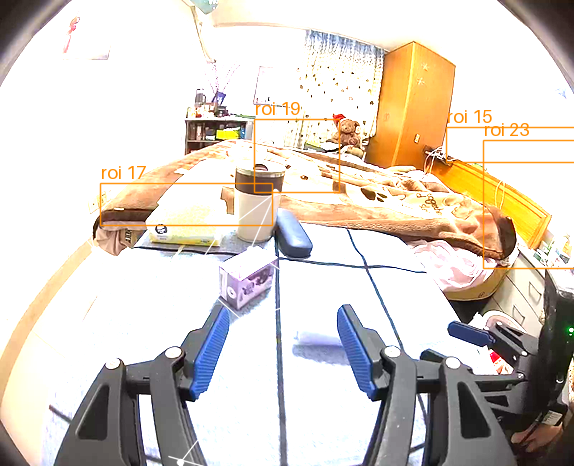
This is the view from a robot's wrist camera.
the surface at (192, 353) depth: 75 mm
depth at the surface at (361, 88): 1951 mm
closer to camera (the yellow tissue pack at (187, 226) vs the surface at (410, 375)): The surface at (410, 375)
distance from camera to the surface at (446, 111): 1420 mm
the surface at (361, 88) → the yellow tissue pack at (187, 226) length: 2707 mm
